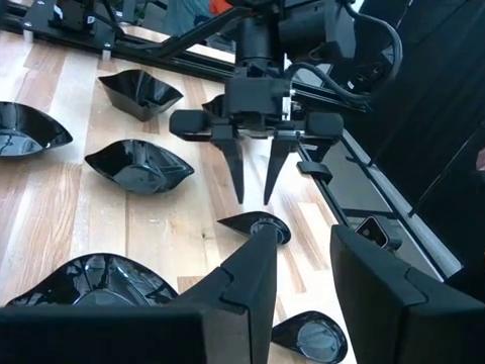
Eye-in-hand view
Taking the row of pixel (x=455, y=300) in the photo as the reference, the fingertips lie above it.
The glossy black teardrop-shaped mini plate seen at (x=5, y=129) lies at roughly 33.4 centimeters from the camera.
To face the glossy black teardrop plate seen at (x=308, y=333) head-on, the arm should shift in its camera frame down.
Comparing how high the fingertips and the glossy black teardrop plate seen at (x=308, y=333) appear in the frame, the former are higher.
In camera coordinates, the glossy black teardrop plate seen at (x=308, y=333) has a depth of 29.7 centimeters.
